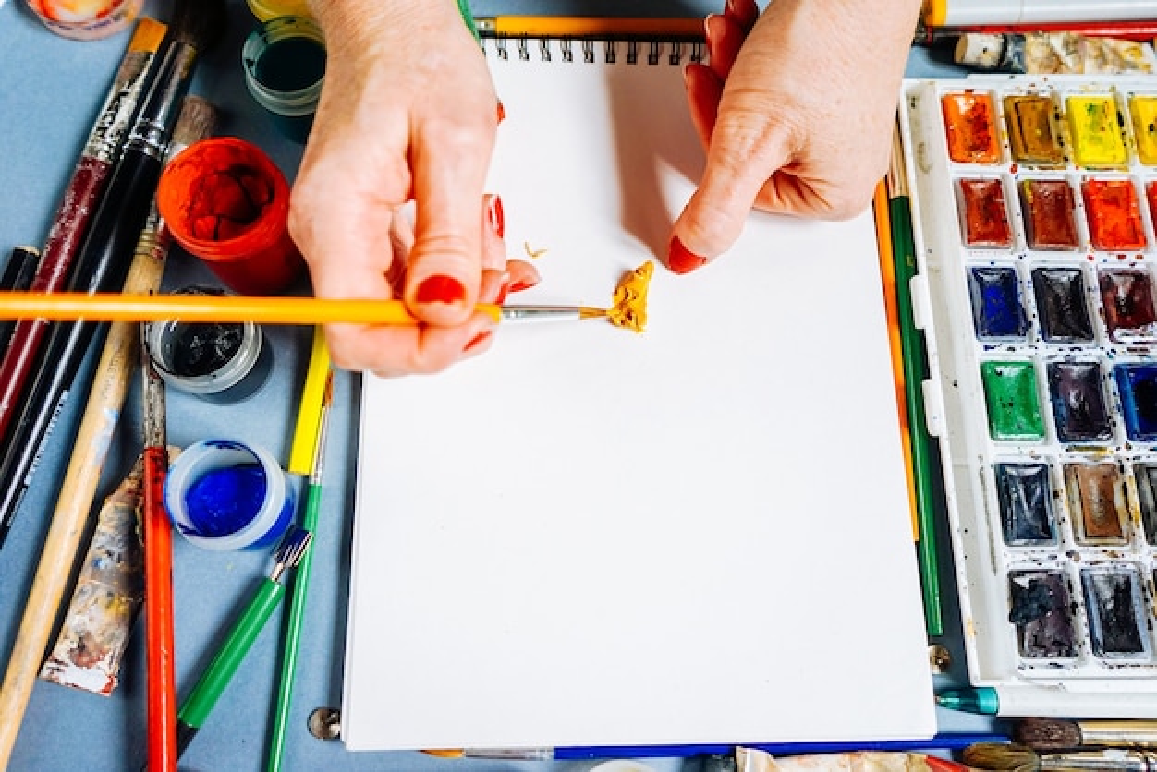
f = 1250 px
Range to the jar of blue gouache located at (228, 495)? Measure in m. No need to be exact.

0.44 metres.

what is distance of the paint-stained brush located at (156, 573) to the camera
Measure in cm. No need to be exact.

42 centimetres.

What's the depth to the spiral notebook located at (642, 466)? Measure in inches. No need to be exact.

17 inches.

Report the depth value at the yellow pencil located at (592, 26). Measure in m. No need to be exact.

0.48 metres.

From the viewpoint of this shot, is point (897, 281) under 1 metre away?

Yes.

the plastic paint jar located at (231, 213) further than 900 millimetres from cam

No.

